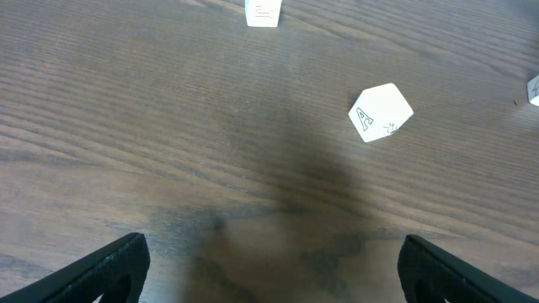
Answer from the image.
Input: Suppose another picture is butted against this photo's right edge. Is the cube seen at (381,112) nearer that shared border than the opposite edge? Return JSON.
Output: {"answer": "yes"}
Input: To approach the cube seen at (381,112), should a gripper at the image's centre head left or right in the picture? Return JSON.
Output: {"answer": "right"}
